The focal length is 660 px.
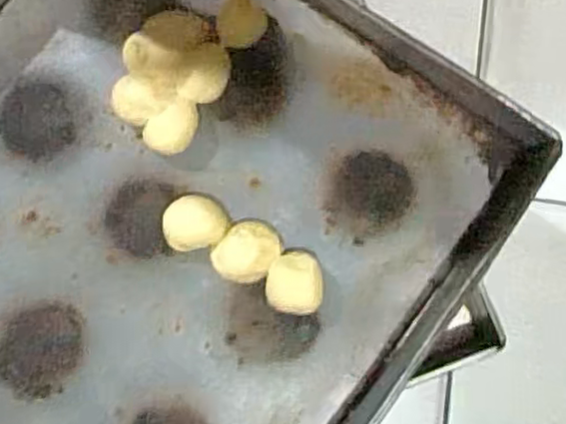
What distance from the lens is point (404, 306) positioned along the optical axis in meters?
0.52

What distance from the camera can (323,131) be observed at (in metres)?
0.54

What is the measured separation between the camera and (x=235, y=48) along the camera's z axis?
53.8cm

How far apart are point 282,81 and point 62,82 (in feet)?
0.61

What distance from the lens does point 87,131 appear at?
1.800ft

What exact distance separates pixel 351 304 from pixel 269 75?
0.648 feet

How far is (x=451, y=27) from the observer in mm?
680

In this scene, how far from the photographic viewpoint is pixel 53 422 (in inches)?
20.43

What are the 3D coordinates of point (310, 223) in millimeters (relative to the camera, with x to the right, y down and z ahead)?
(22, 9, 532)

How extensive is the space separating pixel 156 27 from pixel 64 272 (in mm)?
212

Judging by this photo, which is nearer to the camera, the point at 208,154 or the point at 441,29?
the point at 208,154

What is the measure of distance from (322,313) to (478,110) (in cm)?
20.8

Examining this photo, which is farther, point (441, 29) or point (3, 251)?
point (441, 29)

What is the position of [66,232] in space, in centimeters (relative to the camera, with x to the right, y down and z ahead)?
(-17.6, 1.7, 53.9)

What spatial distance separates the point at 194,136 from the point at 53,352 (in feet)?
0.66

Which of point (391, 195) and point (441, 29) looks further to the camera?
point (441, 29)

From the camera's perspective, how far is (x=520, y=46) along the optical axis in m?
0.68

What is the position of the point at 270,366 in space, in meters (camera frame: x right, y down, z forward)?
(-0.010, 0.119, 0.519)

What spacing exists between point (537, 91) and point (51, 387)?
1.763ft

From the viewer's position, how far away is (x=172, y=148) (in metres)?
0.53

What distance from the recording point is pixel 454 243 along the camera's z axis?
0.52 m
